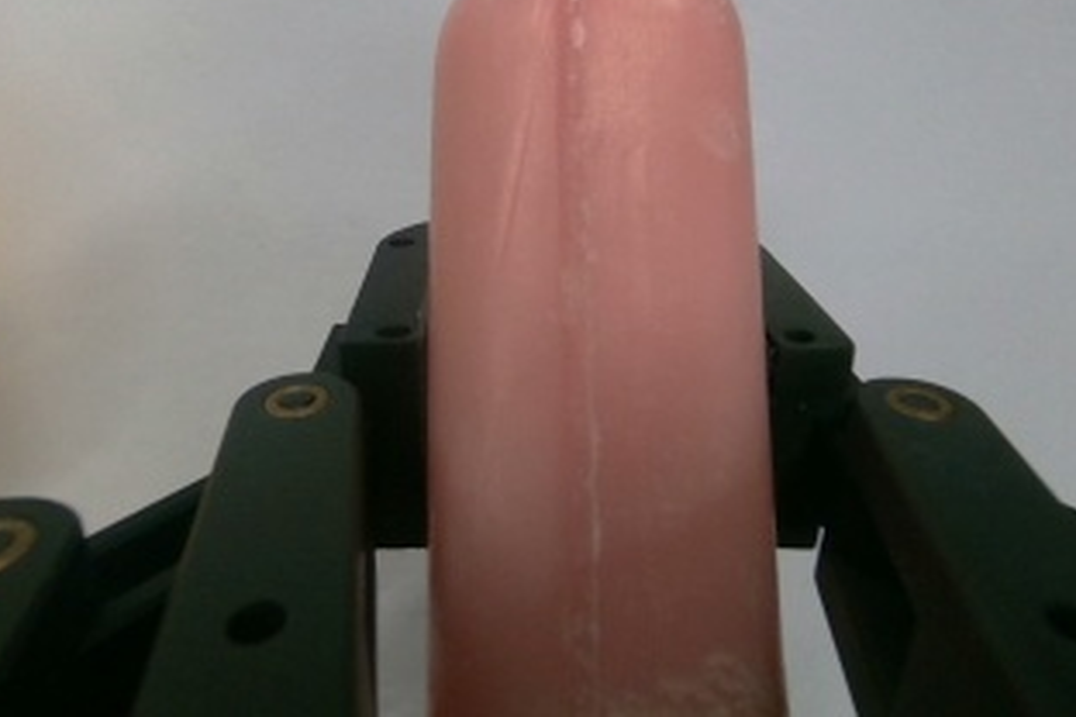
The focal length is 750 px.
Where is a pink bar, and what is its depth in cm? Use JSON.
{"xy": [601, 446], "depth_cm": 6.8}
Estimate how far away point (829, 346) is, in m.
0.077
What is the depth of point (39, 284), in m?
0.155
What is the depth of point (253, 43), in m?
0.175
